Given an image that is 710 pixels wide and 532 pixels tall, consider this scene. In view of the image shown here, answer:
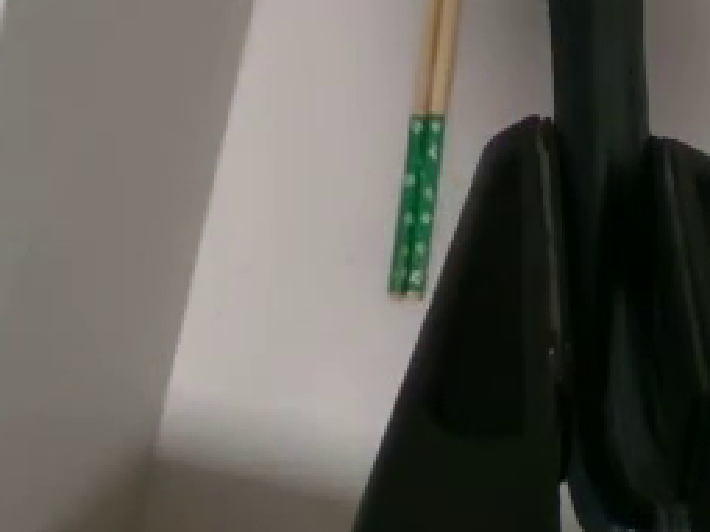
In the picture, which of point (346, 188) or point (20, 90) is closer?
point (20, 90)

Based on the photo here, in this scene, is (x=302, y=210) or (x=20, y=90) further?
(x=302, y=210)

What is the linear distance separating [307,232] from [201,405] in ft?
0.267

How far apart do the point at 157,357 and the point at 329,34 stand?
0.491ft

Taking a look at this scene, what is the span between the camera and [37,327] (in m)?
0.318

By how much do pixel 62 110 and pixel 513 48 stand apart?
0.175 meters

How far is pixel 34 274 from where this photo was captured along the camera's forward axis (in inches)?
12.32

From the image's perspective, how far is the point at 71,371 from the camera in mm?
341

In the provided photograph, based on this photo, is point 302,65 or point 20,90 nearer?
point 20,90

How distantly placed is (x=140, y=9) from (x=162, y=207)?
0.077m

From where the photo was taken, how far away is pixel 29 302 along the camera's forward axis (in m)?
0.313

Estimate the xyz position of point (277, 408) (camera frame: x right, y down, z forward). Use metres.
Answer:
(-0.030, 0.056, 0.390)

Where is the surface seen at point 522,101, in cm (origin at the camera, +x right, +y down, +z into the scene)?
(6.9, -6.8, 37.3)

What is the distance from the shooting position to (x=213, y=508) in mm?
395

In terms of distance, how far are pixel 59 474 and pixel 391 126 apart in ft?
0.579

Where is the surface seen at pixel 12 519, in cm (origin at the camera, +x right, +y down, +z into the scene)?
(-10.6, 8.0, 32.7)

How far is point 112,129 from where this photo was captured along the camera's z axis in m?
0.334

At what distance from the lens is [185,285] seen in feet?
1.308

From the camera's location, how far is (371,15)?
0.392 metres

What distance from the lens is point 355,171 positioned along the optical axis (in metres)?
0.390

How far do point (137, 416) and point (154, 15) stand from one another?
0.154 meters
